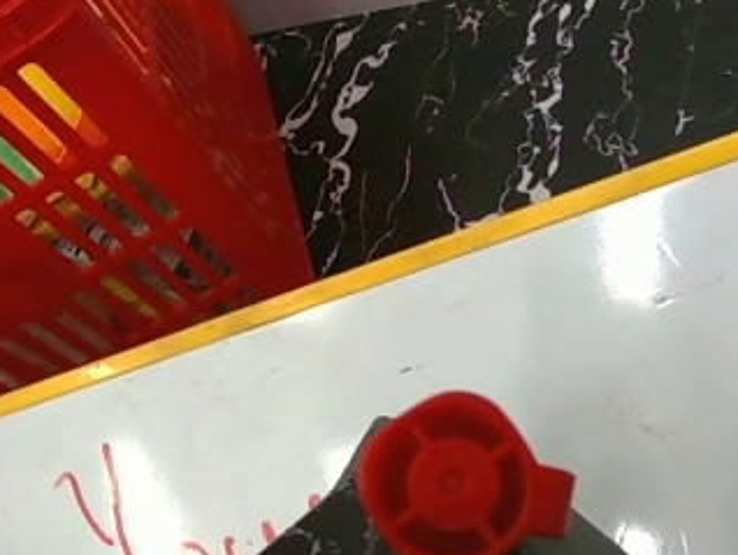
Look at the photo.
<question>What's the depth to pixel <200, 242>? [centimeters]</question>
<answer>~43.5 cm</answer>
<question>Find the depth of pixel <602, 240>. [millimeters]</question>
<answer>~209 mm</answer>
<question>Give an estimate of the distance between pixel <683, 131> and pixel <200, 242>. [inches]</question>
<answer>~9.5 in</answer>
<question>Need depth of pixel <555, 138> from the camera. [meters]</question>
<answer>~0.487 m</answer>
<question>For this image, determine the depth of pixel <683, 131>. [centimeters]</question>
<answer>~44.6 cm</answer>
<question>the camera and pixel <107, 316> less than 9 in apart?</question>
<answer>No</answer>
